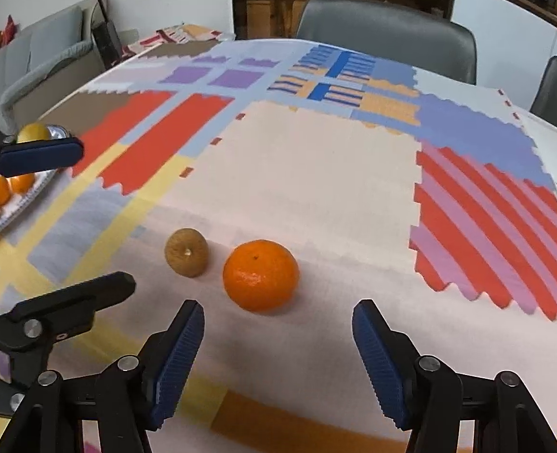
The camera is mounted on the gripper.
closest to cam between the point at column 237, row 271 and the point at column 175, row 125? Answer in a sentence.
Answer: The closer one is the point at column 237, row 271.
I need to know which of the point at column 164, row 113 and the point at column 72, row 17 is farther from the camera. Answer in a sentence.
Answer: That would be the point at column 72, row 17.
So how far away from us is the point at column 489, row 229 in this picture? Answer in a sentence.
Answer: It's about 0.201 m away.
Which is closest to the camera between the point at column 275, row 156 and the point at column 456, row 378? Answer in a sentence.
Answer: The point at column 456, row 378 is nearer.
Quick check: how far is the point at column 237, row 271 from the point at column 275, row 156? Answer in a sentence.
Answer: I get 0.137 m.
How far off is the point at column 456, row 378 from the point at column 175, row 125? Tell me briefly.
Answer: 0.316 m
